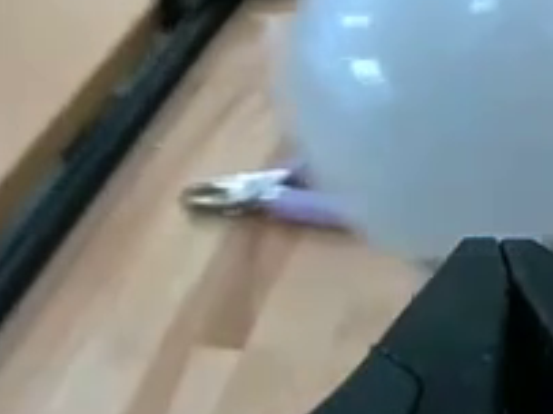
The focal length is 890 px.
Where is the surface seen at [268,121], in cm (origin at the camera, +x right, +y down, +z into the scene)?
(-0.3, -5.9, 60.4)

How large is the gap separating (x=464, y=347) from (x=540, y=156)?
60 mm

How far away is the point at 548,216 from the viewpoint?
13.1cm

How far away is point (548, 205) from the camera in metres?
0.130

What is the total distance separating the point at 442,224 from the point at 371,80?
2.5 centimetres

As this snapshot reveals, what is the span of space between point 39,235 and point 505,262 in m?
0.497

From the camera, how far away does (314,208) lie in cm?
51.0

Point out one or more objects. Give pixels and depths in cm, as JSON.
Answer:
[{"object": "lightbulb", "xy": [472, 74], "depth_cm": 12.2}]

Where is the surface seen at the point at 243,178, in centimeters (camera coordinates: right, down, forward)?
(-1.7, -1.8, 54.7)

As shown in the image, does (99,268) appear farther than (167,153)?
No

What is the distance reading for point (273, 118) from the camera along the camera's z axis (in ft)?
1.982

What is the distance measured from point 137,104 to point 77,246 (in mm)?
121

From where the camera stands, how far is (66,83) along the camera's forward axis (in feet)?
2.290

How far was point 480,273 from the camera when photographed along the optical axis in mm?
91

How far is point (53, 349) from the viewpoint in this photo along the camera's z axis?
1.678 ft

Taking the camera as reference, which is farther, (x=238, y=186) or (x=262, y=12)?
(x=262, y=12)

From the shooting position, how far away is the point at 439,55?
0.400ft
